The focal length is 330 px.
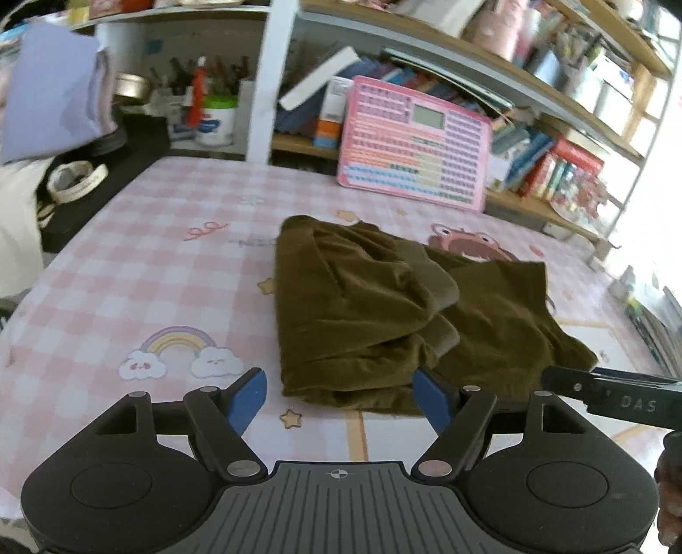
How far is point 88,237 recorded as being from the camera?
1.009ft

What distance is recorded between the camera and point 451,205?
60.9 centimetres

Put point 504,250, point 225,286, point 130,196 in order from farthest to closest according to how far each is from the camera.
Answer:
point 504,250, point 130,196, point 225,286

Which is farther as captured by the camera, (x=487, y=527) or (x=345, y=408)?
(x=345, y=408)

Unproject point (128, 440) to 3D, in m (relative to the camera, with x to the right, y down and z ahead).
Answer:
(-0.052, 0.039, 0.059)

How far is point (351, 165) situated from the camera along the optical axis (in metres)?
0.547

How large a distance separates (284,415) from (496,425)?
6.65 inches

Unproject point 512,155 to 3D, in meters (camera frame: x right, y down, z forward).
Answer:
(0.402, -0.291, 0.654)

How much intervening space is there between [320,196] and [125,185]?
0.316m

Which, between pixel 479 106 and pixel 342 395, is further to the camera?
pixel 479 106

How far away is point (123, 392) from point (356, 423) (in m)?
0.177

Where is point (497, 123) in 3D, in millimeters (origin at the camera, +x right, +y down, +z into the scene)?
(349, -348, 612)

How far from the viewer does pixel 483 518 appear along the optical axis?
0.041m

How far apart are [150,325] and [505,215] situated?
761 millimetres

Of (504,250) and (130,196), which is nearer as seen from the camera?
(130,196)

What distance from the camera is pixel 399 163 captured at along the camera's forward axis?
22.29 inches

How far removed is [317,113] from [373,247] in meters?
0.402

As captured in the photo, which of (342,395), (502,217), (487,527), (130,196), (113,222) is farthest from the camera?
(502,217)

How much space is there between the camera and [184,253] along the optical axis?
0.327m

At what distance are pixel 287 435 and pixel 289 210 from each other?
321 millimetres

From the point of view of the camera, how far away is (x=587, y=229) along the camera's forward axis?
2.365ft

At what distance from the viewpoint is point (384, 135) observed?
0.547 m

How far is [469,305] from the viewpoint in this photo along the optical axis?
33.6 cm
